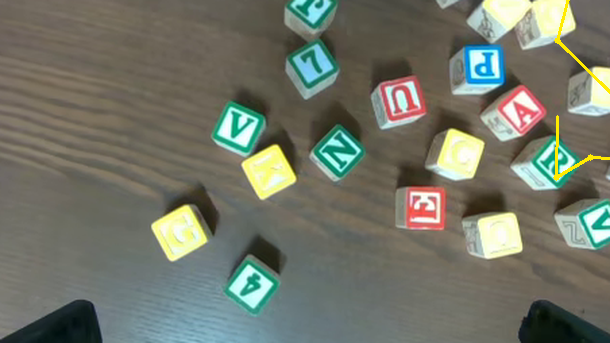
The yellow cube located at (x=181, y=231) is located 0.229 m from the end effector's fingertips.
